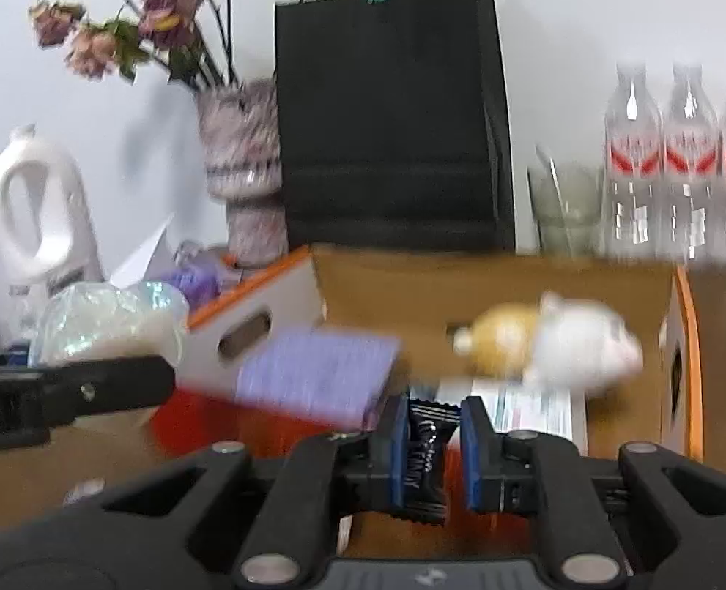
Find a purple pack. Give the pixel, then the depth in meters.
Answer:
(317, 372), 0.347 meters

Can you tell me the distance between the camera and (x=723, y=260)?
1.710 feet

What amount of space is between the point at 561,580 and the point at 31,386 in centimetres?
13.5

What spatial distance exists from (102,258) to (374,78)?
0.81 metres

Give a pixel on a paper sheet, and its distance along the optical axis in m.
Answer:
(526, 409), 0.281 m

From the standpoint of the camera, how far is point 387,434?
10.7cm

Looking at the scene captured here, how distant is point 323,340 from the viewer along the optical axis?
0.40 metres

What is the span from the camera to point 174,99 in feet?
2.80

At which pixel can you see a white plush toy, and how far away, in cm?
(584, 343), 27.2 cm

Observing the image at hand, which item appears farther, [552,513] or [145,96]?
[145,96]

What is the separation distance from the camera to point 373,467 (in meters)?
0.10

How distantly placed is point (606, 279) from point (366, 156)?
0.30m

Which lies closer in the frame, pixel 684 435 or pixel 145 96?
pixel 684 435

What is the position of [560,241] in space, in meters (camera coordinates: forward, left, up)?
(0.584, -0.221, 0.061)

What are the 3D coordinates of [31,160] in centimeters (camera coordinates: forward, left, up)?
(49.6, 36.1, 13.9)

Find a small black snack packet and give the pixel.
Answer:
(423,457)

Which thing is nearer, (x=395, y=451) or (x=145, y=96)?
(x=395, y=451)

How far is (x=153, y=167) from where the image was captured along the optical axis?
36.62 inches

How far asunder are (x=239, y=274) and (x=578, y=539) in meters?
0.63

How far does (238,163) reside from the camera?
0.67 meters

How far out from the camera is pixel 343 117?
0.59 metres
